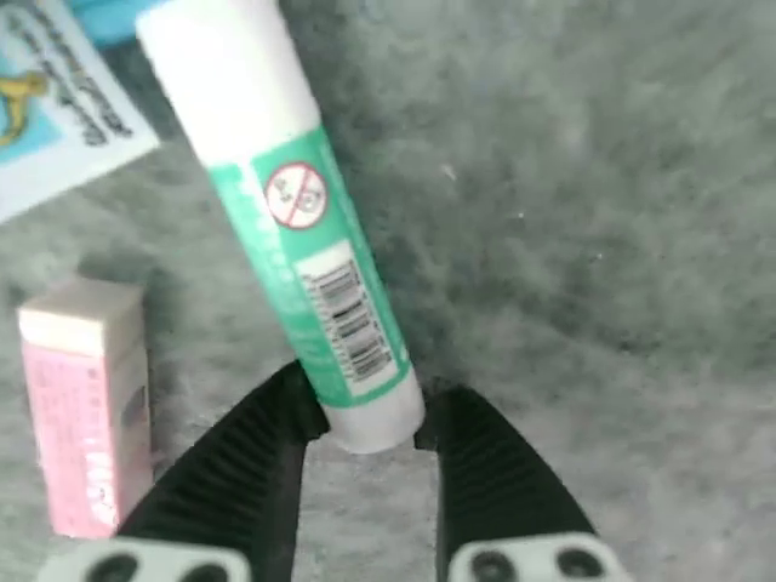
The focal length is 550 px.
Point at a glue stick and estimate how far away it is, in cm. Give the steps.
Pixel: (302, 218)
Opposite edges: (241, 242), (347, 191)
Size in pixels = √((347 - 241)² + (242 - 191)²) = 118 px
Real size ≈ 2.0 cm
Distance from the camera = focal length · real size / size in pixels = 550 · 2.0 / 118 = 9.3 cm
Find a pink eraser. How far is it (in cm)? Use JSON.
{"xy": [85, 412], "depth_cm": 10.5}
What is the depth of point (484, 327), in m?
0.113
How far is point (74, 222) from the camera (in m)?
0.105
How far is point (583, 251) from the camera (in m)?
0.105
